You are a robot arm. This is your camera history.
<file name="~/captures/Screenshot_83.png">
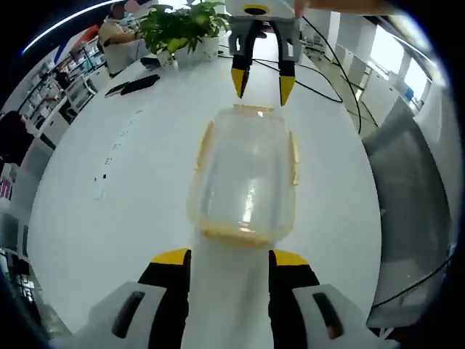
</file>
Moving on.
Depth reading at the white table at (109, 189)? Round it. 24 centimetres
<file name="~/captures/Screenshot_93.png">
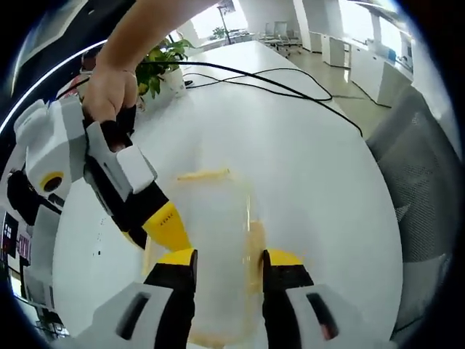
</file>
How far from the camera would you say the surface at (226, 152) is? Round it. 28 centimetres
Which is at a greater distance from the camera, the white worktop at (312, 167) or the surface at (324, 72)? the surface at (324, 72)
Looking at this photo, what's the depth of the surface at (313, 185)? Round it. 20 centimetres
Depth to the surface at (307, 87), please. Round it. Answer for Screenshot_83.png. 38 centimetres
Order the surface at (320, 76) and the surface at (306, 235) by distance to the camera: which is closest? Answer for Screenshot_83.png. the surface at (306, 235)
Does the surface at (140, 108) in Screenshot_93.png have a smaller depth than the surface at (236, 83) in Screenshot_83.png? no
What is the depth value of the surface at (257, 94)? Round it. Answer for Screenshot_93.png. 37 centimetres
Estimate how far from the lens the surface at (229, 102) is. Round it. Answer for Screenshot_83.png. 33 centimetres
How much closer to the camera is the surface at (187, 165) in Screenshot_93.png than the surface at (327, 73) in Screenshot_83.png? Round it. 183 centimetres
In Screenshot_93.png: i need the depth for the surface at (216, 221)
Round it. 21 centimetres
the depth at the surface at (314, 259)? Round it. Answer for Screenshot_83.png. 18 centimetres
